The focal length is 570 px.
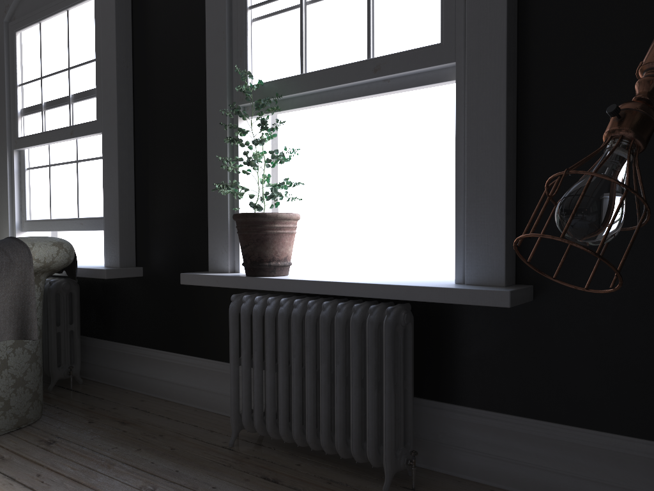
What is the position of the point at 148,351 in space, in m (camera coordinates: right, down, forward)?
(-1.29, 0.68, 4.08)

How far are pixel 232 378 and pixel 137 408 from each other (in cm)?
107

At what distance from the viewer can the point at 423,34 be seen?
2636 millimetres

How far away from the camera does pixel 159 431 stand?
3297mm

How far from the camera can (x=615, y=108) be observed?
0.96 meters

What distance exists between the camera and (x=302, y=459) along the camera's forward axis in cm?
287

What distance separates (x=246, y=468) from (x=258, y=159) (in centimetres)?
160

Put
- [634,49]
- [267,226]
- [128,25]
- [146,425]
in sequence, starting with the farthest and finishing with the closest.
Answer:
[128,25]
[146,425]
[267,226]
[634,49]

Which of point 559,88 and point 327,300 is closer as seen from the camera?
point 559,88

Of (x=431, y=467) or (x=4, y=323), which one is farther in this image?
(x=4, y=323)

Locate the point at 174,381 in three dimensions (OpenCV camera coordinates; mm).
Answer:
(-1052, 856, 3896)

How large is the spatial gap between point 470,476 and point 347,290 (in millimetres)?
1026

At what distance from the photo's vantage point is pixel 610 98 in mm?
2256

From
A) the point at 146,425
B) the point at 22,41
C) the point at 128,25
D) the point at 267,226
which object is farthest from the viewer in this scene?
the point at 22,41

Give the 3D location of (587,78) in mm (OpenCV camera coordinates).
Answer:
(1059, -725, 2304)

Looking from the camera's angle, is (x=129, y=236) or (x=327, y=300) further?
(x=129, y=236)

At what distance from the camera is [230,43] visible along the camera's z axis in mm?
3359

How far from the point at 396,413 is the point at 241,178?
1648 mm

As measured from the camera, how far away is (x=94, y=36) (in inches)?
166

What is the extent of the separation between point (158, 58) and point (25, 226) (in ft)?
7.03

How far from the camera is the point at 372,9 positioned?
9.18 feet

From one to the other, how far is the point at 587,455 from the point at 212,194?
2.40m

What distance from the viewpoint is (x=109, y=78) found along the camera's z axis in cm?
404
